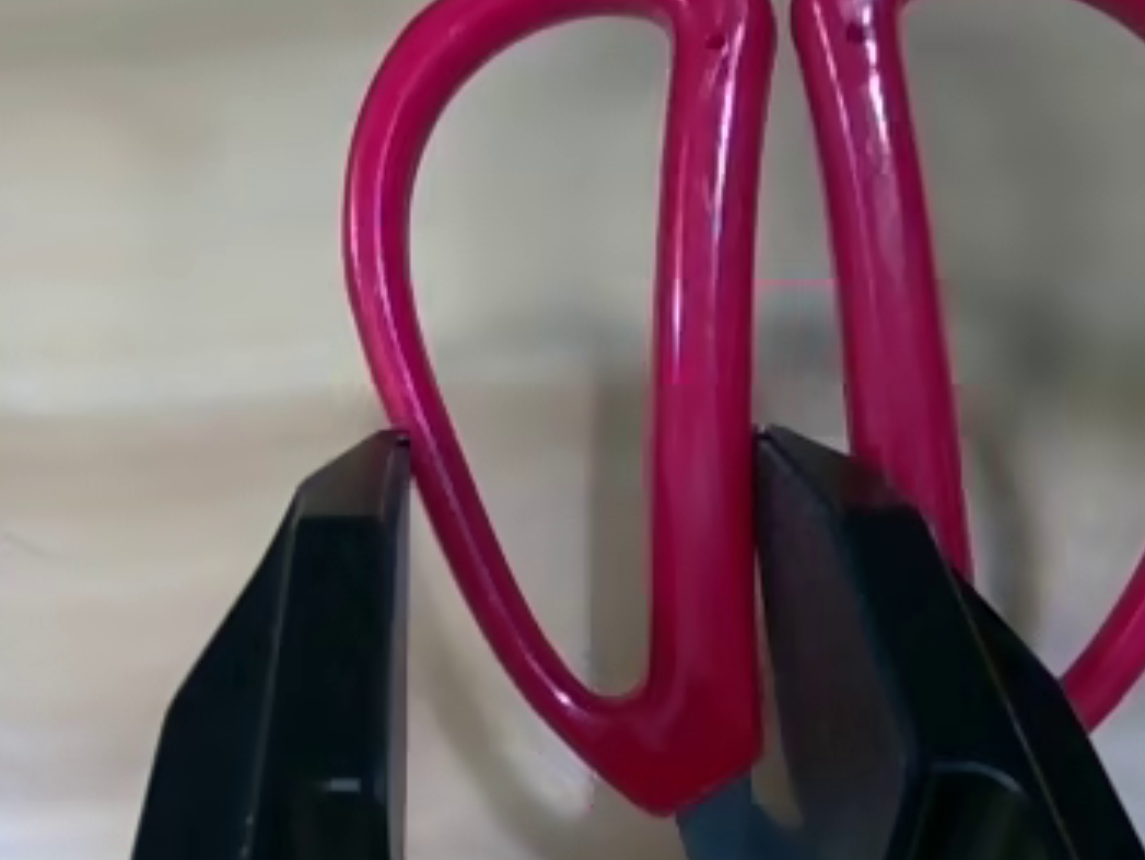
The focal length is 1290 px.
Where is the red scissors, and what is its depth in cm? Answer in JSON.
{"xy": [677, 733], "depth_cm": 12.4}
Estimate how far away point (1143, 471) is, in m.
0.15
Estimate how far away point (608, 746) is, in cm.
12.6
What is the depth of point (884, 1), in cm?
12.5
